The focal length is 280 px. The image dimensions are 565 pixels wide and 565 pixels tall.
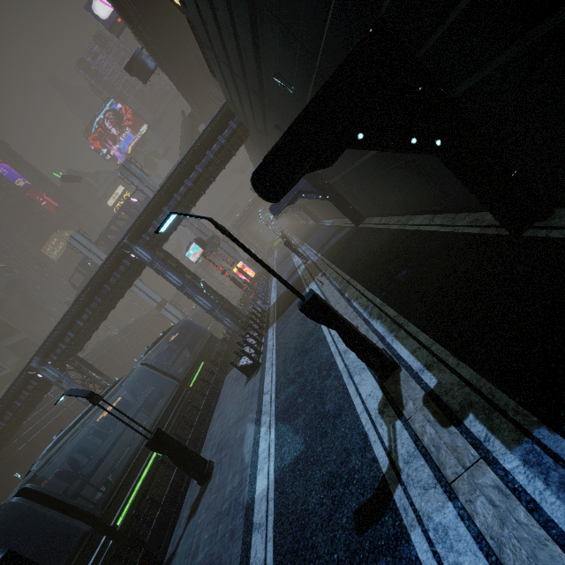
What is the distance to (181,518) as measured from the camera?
9539 mm

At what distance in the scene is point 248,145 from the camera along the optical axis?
28.5 m

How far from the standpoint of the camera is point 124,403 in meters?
14.3

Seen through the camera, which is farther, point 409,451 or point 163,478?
point 163,478

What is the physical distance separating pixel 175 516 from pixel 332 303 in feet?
31.2

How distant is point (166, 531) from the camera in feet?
30.2

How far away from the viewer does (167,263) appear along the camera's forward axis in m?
25.1

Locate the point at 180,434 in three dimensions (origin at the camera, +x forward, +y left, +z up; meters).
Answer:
(12.54, 4.53, -6.76)

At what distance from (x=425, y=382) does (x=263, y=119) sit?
52.7 feet

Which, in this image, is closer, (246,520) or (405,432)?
(405,432)

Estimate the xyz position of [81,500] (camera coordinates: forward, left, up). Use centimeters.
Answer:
(1680, 1194, -1299)

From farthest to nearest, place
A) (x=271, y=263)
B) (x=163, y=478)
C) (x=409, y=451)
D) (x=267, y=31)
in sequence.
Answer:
(x=271, y=263) → (x=163, y=478) → (x=267, y=31) → (x=409, y=451)

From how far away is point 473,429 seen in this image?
4.05 meters

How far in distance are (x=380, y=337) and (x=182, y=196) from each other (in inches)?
761

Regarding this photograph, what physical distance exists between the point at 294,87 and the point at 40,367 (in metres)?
29.4

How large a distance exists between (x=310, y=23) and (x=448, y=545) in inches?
392

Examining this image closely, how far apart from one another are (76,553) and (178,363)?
79.6 ft

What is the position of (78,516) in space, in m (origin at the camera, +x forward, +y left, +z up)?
(9.41, 6.80, -7.80)

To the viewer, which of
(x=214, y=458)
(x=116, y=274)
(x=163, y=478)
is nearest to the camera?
(x=214, y=458)

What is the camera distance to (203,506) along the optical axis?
889cm

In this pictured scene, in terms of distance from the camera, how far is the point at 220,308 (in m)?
23.4

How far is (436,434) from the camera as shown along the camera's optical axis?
14.4 feet

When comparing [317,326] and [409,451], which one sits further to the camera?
[317,326]
